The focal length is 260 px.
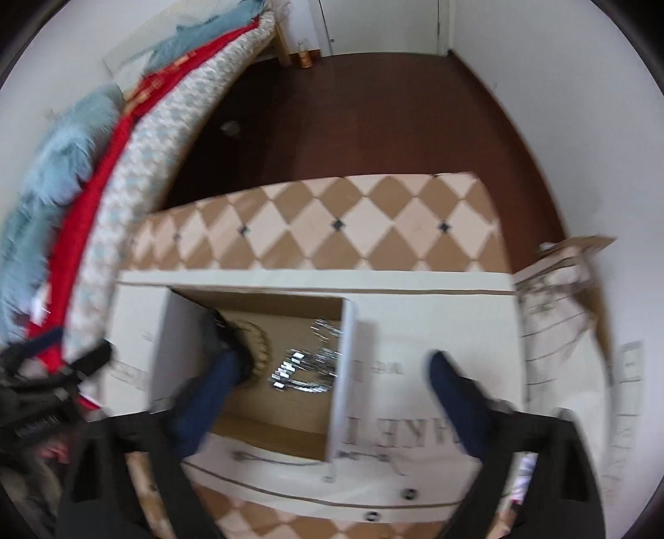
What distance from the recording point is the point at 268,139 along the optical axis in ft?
3.342

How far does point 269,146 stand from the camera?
3.276 feet

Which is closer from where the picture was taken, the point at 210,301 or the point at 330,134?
the point at 210,301

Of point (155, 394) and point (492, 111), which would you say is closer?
point (155, 394)

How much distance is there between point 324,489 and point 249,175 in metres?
1.049

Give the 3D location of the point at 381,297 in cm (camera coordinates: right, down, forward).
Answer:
(5.0, 1.6, 24.5)

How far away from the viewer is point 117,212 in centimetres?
38.5

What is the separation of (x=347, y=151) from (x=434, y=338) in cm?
88.6

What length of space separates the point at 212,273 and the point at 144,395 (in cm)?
19.7

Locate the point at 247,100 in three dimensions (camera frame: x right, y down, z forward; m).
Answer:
(-0.511, -1.111, 1.223)

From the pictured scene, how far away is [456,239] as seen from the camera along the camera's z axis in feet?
0.823

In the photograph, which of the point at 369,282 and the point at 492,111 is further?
the point at 492,111

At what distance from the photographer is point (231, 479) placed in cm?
20.1

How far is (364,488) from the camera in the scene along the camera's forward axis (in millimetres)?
183

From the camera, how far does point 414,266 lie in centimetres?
25.0

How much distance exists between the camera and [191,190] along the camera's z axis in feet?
3.280

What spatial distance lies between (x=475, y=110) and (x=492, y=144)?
275mm
